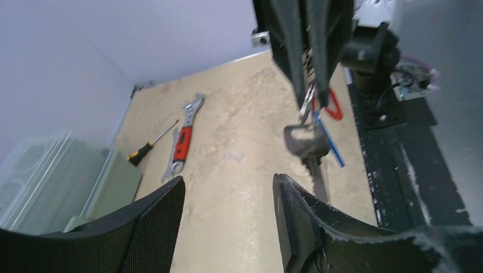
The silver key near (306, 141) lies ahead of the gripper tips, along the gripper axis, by 6 millimeters.
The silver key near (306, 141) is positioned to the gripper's right.
